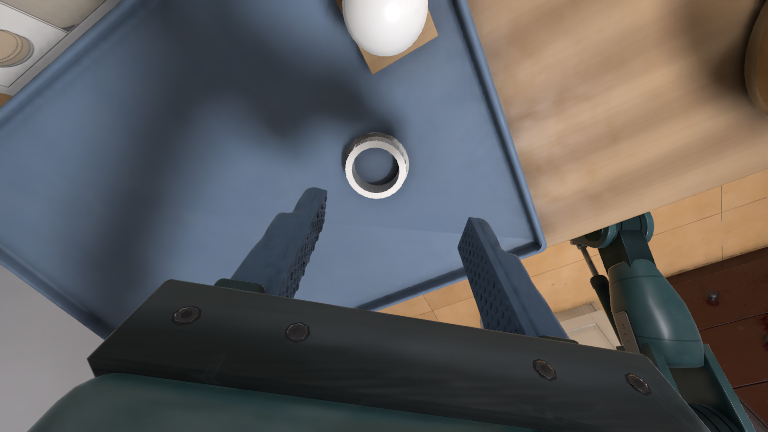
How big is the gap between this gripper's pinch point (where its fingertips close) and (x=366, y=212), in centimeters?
13.1

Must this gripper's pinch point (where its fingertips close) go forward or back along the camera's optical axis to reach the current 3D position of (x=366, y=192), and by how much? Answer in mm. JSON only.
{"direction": "forward", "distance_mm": 100}

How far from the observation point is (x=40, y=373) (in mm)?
546

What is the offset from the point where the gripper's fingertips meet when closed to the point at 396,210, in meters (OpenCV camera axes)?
(0.006, -0.007, 0.126)

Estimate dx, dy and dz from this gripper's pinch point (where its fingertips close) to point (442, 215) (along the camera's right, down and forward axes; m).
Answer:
(0.050, -0.002, 0.127)

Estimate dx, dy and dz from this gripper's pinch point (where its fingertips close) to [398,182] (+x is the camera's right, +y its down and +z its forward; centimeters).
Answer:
(0.6, -3.0, 9.5)

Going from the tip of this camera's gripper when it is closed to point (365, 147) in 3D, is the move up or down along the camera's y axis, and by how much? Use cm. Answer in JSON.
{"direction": "up", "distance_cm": 5.6}

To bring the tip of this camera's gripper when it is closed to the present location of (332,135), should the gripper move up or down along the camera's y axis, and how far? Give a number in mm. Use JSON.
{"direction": "up", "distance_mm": 70}

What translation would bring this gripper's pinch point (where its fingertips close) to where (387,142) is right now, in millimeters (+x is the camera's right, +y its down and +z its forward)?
(-3, -60, 82)

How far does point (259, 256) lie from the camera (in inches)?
3.63

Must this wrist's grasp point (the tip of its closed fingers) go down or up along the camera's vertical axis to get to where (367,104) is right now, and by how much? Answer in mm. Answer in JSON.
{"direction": "up", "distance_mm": 91}

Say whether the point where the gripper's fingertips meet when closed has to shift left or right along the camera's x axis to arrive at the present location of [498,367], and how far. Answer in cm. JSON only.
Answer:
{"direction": "right", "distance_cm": 1.7}

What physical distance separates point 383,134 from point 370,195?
5.2 cm

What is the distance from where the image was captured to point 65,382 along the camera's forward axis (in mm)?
570

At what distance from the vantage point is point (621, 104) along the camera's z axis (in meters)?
0.235

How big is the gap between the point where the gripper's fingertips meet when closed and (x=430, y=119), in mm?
122

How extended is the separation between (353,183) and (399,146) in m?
0.050

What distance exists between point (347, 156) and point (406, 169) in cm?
5.2

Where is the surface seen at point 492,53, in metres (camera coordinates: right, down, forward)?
(0.082, -0.122, 0.222)

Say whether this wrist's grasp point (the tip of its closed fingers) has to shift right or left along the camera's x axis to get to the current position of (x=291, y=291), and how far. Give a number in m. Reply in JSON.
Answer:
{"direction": "left", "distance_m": 0.037}
